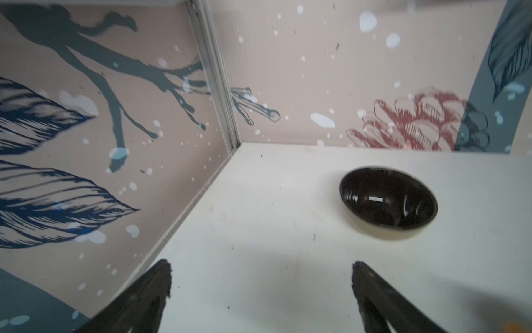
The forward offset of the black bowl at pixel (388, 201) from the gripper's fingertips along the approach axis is 6.5 inches.
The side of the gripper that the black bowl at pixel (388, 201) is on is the right.
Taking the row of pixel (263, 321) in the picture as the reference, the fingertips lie above it.
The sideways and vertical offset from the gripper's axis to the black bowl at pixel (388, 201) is 7.6 inches right and 3.5 inches down.
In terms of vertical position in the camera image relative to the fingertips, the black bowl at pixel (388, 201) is further up.
